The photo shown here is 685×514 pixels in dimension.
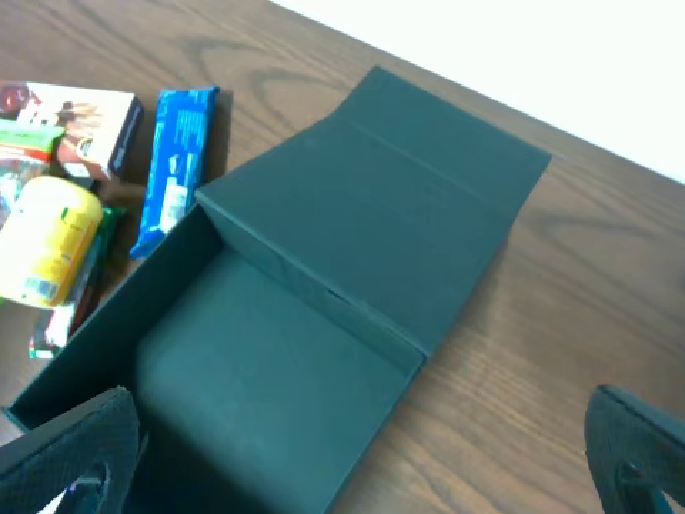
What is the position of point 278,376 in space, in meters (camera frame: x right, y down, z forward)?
(-0.049, 0.093, 0.364)

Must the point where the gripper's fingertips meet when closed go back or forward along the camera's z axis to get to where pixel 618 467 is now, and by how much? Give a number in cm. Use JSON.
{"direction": "back", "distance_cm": 1.7}

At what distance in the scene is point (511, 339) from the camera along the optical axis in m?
0.369

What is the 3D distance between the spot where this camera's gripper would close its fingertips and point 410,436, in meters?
0.274

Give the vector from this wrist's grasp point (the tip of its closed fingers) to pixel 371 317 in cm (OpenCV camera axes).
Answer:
(1.7, 0.5, 20.7)

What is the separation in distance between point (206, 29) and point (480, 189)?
0.346 m

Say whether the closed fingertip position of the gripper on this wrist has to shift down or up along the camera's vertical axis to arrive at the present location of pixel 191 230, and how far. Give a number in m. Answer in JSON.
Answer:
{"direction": "up", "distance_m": 0.054}

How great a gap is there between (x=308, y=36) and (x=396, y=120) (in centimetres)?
14.7

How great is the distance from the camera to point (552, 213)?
408 mm

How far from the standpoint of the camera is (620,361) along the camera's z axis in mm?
358

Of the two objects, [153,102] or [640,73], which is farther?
[153,102]

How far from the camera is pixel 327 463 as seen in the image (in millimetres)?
339

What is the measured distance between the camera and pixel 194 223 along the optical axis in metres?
0.350

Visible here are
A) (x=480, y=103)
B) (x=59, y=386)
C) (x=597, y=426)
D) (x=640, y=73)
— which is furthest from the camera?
(x=480, y=103)

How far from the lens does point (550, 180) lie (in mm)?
421

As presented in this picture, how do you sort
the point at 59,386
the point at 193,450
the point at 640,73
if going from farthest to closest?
1. the point at 640,73
2. the point at 193,450
3. the point at 59,386

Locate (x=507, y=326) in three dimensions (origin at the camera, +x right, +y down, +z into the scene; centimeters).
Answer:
(13.4, 5.6, 37.3)

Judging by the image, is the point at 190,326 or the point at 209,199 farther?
the point at 190,326

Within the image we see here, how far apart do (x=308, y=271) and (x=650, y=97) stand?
0.330 m

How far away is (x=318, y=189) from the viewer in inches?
14.71

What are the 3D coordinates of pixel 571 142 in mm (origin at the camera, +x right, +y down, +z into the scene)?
(219, -110, 435)

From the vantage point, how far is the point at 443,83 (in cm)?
46.9

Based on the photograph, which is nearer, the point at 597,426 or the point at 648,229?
the point at 597,426

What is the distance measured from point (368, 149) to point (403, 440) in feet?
0.828

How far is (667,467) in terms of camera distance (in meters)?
0.065

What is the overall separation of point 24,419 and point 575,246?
42.9cm
